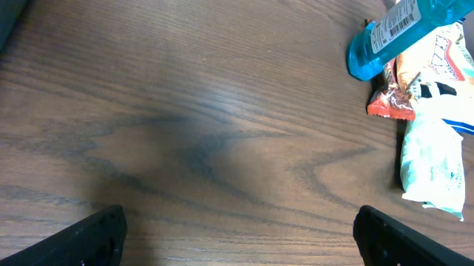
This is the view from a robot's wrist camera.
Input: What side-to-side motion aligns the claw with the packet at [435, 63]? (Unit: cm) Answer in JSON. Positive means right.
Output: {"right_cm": 27.7}
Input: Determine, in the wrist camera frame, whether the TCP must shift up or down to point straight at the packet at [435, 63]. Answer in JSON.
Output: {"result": "up"}
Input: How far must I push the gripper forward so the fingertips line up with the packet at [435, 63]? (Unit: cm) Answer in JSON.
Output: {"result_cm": 27.5}
